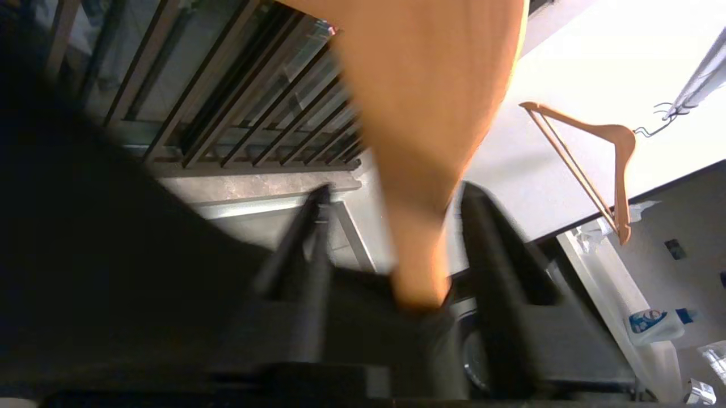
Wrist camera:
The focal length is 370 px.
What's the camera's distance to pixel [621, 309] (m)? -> 1.615
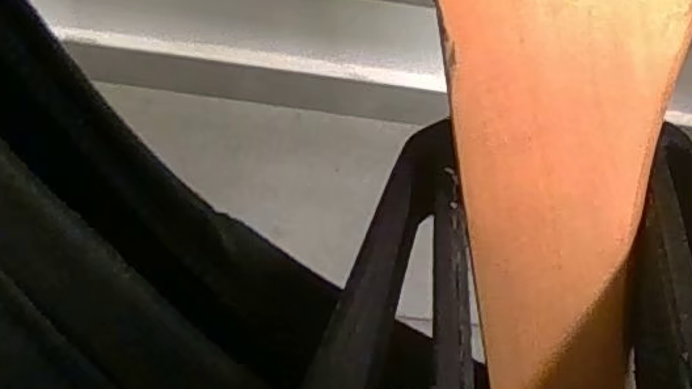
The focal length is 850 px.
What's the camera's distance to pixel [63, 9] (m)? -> 0.965
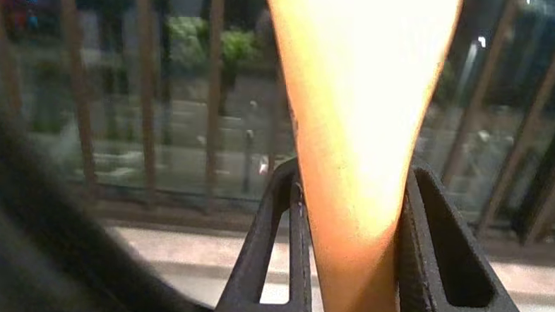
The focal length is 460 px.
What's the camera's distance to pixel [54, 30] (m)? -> 0.913
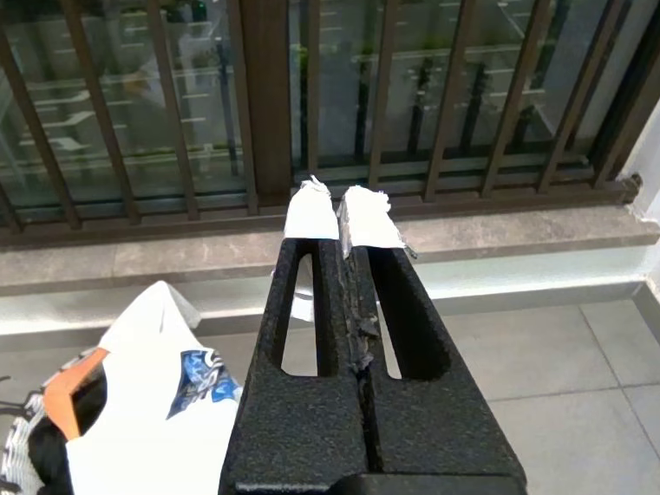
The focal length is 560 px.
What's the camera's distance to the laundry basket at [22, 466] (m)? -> 0.923
